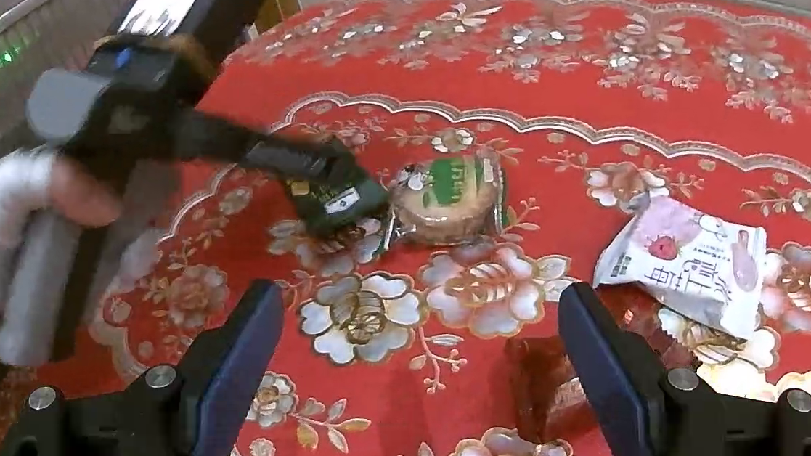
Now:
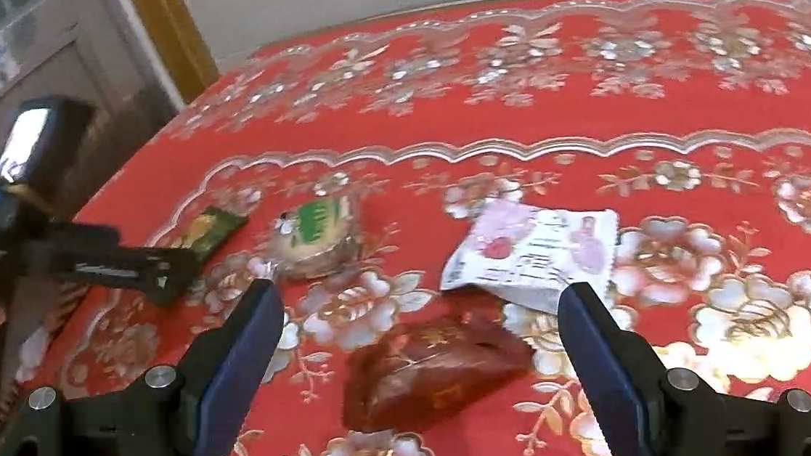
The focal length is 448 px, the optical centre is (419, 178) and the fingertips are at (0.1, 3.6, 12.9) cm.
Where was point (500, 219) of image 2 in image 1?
[664, 217]
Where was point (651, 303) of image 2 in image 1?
[791, 328]
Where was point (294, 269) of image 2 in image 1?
[420, 231]
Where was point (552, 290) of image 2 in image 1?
[716, 302]
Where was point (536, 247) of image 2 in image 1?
[702, 254]
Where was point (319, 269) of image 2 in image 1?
[450, 236]
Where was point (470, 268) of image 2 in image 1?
[636, 264]
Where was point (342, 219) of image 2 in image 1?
[486, 184]
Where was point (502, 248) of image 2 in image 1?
[668, 249]
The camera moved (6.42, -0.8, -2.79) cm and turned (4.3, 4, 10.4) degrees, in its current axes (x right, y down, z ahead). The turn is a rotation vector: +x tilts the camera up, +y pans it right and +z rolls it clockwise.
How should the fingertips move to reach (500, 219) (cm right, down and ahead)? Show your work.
Match in image 1: (664, 217)
Lens distortion: too large to triangulate
Estimated depth ≈ 22.1 cm
Right of the camera = (x - centre x) * depth / focal length = (500 - 419) * 22.1 / 448 = 4.0 cm
Down from the camera = (y - centre y) * depth / focal length = (219 - 178) * 22.1 / 448 = 2.0 cm
From the fingertips = (right, down, depth) - fingertips = (4.0, 2.0, 22.1) - (0.1, 3.6, 12.9) = (3.9, -1.6, 9.2) cm
If I closed now, would that point be between the fingertips? no
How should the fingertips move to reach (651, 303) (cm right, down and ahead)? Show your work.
Match in image 1: (791, 328)
Lens distortion: too large to triangulate
Estimated depth ≈ 17.7 cm
Right of the camera ≈ 10.5 cm
Down from the camera ≈ 5.6 cm
From the fingertips = (right, down, depth) - fingertips = (10.5, 5.6, 17.7) - (0.1, 3.6, 12.9) = (10.4, 2.0, 4.8) cm
If I closed now, would that point be between the fingertips? no
